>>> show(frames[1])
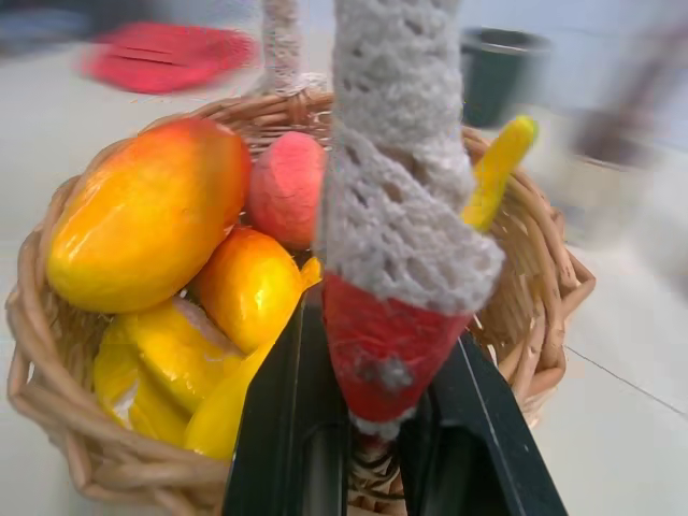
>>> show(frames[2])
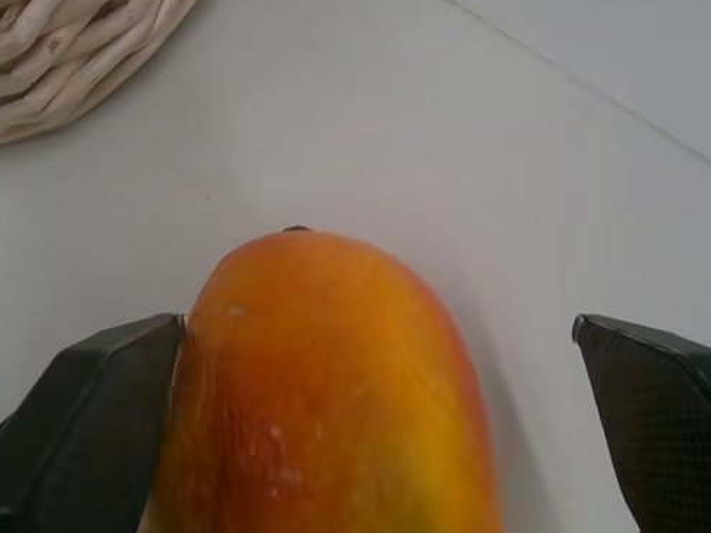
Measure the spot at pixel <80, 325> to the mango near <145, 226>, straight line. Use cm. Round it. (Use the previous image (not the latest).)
5 cm

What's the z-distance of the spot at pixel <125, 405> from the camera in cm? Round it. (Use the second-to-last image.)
15 cm

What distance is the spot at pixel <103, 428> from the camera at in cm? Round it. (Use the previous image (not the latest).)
10 cm

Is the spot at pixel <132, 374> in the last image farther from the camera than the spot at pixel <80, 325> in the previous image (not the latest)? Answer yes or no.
no

